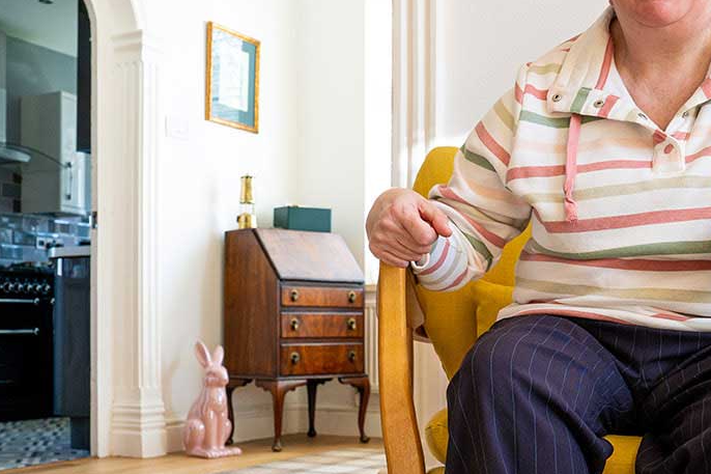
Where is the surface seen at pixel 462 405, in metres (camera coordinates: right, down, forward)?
(0.11, 0.18, 0.98)

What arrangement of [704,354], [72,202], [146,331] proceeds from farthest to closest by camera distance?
[72,202]
[146,331]
[704,354]

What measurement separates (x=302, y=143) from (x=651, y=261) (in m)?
4.06

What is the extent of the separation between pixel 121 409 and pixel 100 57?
150 cm

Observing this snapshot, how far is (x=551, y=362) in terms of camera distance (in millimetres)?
975

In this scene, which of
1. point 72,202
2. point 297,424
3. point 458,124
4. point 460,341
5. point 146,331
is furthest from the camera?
point 72,202

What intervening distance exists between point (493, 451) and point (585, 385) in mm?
143

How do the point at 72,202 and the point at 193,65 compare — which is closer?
the point at 193,65

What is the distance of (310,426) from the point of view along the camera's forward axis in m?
4.67

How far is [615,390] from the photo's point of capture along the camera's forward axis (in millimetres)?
1030

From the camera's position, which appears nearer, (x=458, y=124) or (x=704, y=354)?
(x=704, y=354)

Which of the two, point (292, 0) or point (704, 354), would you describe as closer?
point (704, 354)

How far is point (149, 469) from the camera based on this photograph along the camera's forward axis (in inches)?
143

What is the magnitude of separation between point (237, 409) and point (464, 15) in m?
2.90

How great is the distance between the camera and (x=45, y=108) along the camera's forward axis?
708 cm

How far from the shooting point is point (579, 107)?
1138 mm

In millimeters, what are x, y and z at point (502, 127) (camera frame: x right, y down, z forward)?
(190, -141, 1226)

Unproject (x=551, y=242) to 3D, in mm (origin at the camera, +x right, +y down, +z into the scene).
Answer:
(241, 6, 1148)

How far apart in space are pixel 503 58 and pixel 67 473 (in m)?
2.40

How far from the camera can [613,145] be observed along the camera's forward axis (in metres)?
1.12

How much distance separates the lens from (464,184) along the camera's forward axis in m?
1.25

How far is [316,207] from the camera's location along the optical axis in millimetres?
4853

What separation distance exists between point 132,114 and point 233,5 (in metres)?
0.90
